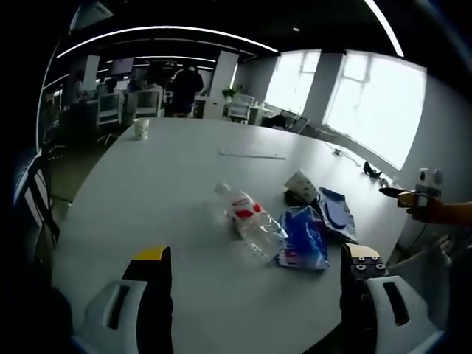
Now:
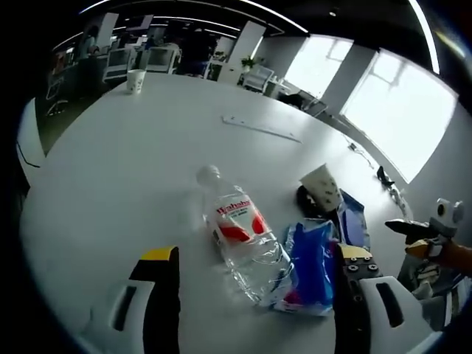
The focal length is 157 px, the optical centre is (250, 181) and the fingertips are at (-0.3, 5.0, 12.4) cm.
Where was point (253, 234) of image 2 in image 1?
[254, 212]
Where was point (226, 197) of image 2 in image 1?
[236, 197]
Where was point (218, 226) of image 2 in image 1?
[234, 212]
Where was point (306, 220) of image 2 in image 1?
[291, 208]
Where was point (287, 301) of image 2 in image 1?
[287, 257]
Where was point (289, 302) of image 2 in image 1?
[289, 258]
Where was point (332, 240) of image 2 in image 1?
[316, 220]
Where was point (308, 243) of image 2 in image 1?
[296, 223]
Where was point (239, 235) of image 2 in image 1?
[247, 214]
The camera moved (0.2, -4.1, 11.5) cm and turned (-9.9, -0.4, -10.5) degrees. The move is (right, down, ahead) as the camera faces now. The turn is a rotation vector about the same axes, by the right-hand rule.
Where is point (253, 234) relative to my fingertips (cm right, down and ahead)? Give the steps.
Match in image 1: (254, 212)
Lens distortion: small
Corrected for the turn = (254, 212) rotated by (9.9, 0.4, 10.5) degrees = (252, 185)
Disparity in y = 185 - 234 = -49 px
Pixels from centre = 185 - 181 = 4 px
Depth = (focal length × move down - pixels from centre × move ahead) / disparity = (157 × (-4.1) - 4 × 11.5) / (-49) = (-643.7 - 46) / (-49) = -689.7 / (-49) = 14.1 cm
Right of the camera = (x - centre x) × depth / focal length = (253 - 250) × 14.1 / 157 = 0.3 cm
Down from the camera = (y - centre y) × depth / focal length = (234 - 181) × 14.1 / 157 = 4.8 cm
From the fingertips = (right, down, depth) - fingertips = (0.3, 4.8, 14.1) - (-0.3, 5.0, 12.4) = (0.6, -0.2, 1.7) cm
Would the fingertips close on that exact spot? no
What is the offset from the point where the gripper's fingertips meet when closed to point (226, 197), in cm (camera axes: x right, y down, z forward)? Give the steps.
Match in image 1: (236, 197)
Lens distortion: small
Corrected for the turn = (236, 197) rotated by (9.9, 0.4, 10.5) degrees = (237, 167)
Disparity in y = 167 - 197 = -30 px
Pixels from centre = 167 - 181 = -14 px
Depth = (focal length × move down - pixels from centre × move ahead) / disparity = (157 × (-4.1) - (-14) × 11.5) / (-30) = (-643.7 - (-161)) / (-30) = -482.7 / (-30) = 16.1 cm
Right of the camera = (x - centre x) × depth / focal length = (226 - 250) × 16.1 / 157 = -2.5 cm
Down from the camera = (y - centre y) × depth / focal length = (197 - 181) × 16.1 / 157 = 1.6 cm
From the fingertips = (right, down, depth) - fingertips = (-2.5, 1.6, 16.1) - (-0.3, 5.0, 12.4) = (-2.2, -3.4, 3.7) cm
Would the fingertips close on that exact spot? no
